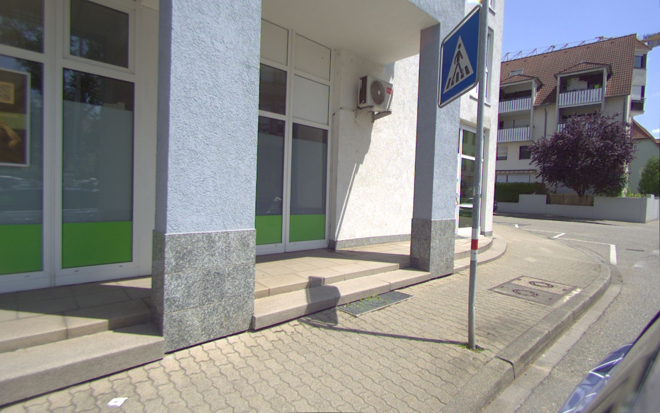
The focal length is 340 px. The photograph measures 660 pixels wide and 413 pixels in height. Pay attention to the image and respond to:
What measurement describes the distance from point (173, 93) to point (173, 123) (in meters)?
0.23

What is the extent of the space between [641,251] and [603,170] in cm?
1733

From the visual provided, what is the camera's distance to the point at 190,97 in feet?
9.14

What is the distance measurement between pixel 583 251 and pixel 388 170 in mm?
6555

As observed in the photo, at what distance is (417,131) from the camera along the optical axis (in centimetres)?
558

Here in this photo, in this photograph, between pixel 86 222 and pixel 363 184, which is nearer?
pixel 86 222

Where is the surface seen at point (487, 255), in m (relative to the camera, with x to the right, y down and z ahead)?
(3.44, 1.08, 7.26)

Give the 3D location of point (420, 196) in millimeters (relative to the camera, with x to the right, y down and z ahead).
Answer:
(1556, -102, 5564)

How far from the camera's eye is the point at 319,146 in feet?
20.7

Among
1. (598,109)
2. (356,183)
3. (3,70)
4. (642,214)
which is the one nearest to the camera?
(3,70)

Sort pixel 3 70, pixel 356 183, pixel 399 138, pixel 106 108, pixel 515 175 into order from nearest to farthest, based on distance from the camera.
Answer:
pixel 3 70 < pixel 106 108 < pixel 356 183 < pixel 399 138 < pixel 515 175

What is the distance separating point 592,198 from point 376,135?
2650cm

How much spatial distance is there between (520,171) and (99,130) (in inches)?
1384

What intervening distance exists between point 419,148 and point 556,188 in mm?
30914

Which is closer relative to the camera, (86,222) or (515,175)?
(86,222)

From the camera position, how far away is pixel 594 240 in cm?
1227

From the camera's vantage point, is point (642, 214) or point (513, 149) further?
point (513, 149)

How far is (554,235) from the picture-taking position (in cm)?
1362

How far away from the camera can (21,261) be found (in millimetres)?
3301

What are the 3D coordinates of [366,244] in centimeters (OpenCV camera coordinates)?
(84, 82, 695)

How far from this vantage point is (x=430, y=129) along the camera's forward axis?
5433mm

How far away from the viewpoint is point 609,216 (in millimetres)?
24752

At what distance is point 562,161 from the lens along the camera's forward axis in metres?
25.4
